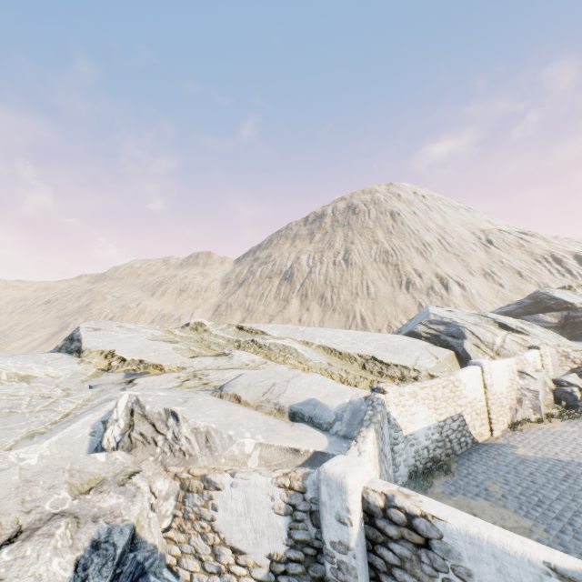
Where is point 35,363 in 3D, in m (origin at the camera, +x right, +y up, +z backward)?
(-9.95, -2.82, -11.35)

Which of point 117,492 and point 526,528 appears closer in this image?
point 117,492

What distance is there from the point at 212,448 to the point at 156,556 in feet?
5.77

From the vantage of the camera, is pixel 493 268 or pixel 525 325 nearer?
pixel 525 325

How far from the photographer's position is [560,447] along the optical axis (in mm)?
11305

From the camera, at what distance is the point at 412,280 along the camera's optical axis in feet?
172

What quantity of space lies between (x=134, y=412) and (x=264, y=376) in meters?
4.36

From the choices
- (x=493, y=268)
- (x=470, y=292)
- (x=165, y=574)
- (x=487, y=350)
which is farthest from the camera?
(x=493, y=268)

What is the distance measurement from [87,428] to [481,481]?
1212 cm

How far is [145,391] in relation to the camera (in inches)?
287

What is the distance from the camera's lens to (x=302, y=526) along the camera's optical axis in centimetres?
483

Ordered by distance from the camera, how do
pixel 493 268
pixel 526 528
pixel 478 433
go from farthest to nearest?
pixel 493 268 > pixel 478 433 > pixel 526 528

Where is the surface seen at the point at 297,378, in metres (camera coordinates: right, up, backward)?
(0.23, -2.98, -9.88)

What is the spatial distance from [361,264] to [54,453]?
193 feet

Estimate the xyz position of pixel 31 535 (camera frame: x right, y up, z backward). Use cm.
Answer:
(-344, -323, -385)

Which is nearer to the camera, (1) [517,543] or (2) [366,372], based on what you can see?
(1) [517,543]

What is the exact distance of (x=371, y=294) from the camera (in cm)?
5297

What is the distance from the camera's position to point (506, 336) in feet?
59.0

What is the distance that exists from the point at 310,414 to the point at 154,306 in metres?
73.7

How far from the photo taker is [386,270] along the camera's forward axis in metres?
58.0

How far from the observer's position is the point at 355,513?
4.32m

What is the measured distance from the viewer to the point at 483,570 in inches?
132

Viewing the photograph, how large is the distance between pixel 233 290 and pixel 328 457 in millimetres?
70345
